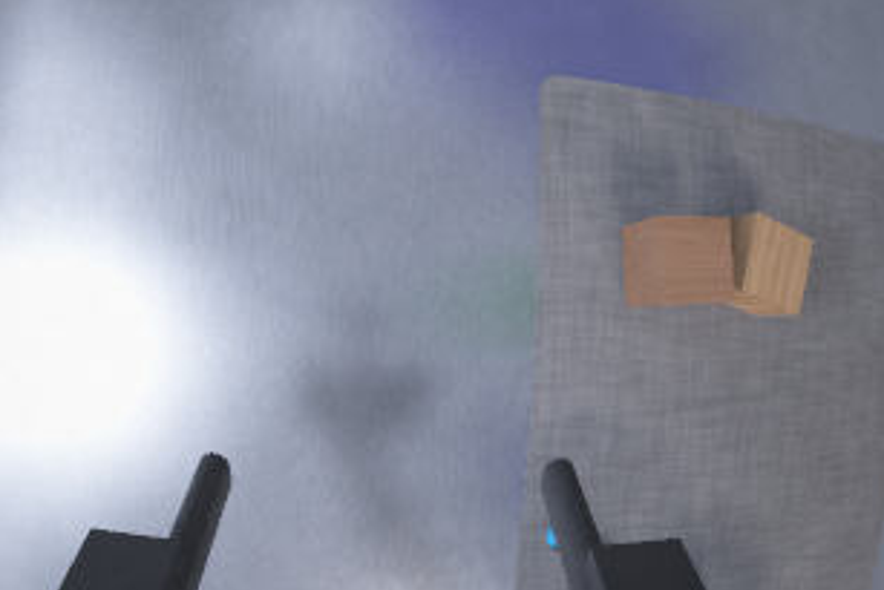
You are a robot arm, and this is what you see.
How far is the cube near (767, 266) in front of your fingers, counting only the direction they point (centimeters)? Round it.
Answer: 12 cm ahead.
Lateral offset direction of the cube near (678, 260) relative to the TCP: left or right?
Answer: Right, no doubt.
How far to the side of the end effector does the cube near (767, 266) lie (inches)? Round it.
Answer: Around 6 in right.
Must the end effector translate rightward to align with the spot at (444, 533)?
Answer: yes
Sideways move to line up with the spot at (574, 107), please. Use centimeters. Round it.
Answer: 9 cm right, approximately.
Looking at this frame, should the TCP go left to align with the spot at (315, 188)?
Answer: yes
